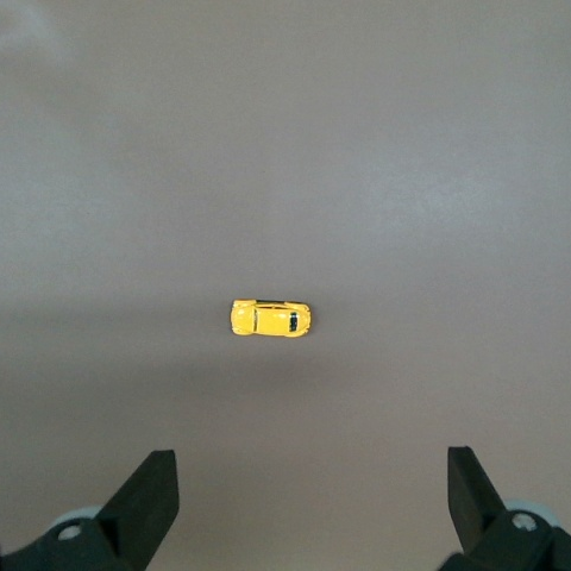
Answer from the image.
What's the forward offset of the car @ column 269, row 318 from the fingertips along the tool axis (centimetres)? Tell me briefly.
Approx. 43.3 cm.
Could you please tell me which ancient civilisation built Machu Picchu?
The Inca
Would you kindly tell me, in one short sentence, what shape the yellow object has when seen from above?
It is roughly a rectangle with rounded ends.
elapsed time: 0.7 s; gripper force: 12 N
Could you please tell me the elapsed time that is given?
0.7 s
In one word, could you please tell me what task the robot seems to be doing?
Grasping
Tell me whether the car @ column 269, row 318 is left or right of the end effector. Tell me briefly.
Left, judging by the image.
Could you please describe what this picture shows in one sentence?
A small yellow toy car sits on a plain grey surface, with two dark gripper fingers visible at the bottom corners.
